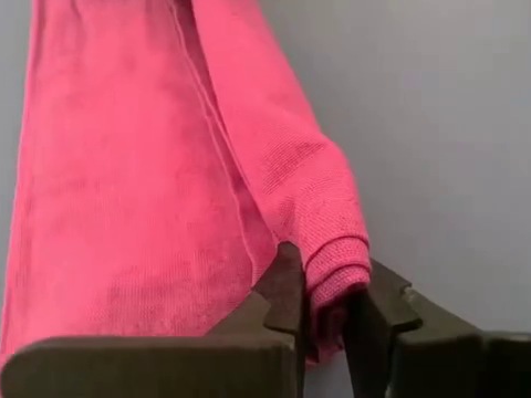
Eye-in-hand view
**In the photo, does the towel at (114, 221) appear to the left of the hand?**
yes

